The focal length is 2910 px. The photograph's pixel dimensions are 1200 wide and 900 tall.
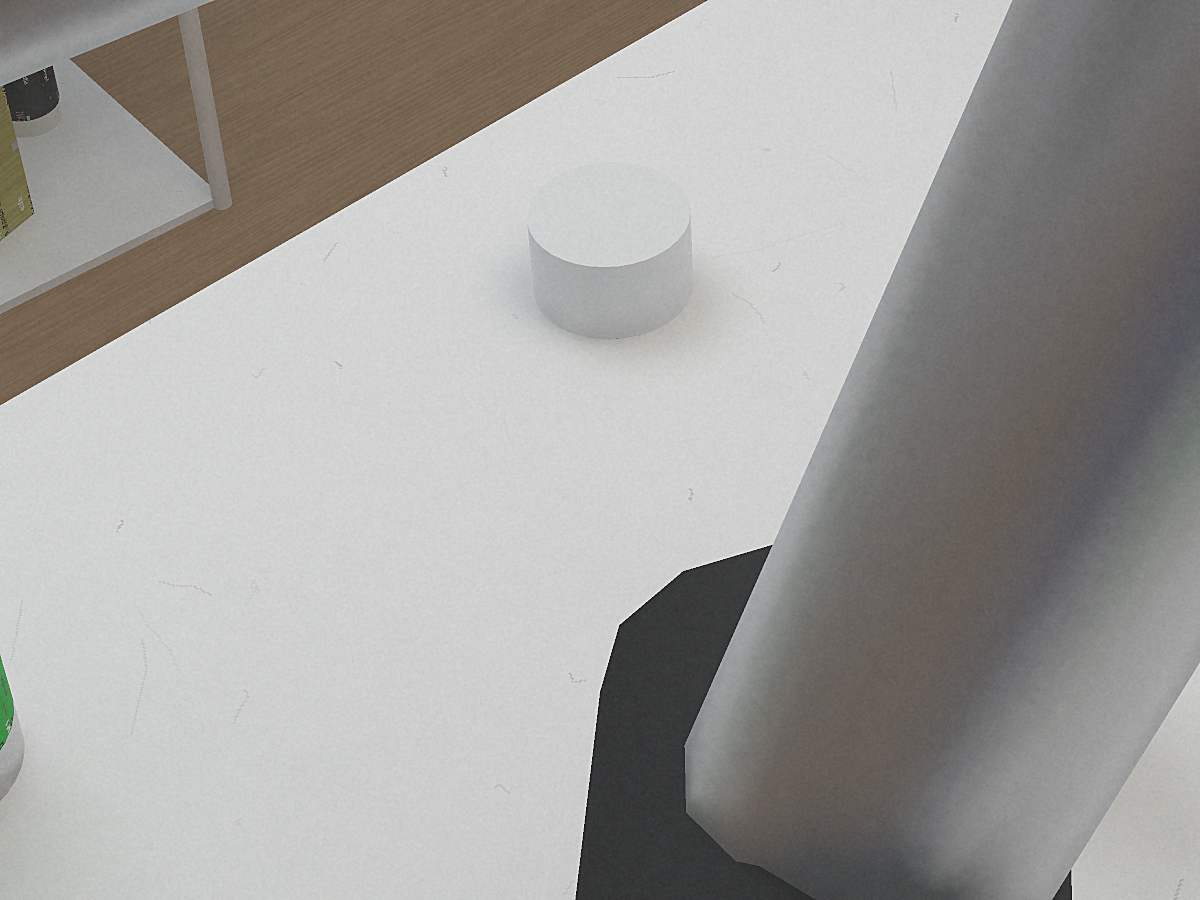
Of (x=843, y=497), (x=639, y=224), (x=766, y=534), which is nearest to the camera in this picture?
(x=843, y=497)

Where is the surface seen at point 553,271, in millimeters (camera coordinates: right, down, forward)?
(-14, -52, 850)

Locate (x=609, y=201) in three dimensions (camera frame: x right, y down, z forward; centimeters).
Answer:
(0.3, -7.4, 86.1)

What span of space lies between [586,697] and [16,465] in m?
0.190

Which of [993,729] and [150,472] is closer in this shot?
[993,729]

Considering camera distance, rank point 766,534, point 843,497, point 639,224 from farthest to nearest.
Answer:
point 639,224 > point 766,534 > point 843,497

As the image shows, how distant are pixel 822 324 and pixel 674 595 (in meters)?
0.291

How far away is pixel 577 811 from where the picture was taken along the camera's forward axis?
734mm

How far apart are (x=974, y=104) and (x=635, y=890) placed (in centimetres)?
17.2

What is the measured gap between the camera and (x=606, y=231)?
85.2 cm

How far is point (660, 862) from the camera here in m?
0.531

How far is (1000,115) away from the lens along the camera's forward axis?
0.419 m

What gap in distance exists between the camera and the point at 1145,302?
0.409 m

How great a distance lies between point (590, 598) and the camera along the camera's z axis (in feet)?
2.578

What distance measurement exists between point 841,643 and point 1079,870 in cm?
25.7

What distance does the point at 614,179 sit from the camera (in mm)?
869

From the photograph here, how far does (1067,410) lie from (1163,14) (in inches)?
2.61

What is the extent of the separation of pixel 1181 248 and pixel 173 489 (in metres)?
0.470

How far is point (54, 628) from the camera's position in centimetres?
78.8

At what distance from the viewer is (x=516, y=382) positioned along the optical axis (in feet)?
2.785

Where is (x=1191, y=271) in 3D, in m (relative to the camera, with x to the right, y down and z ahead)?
(0.082, -0.025, 0.403)

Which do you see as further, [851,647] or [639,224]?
[639,224]
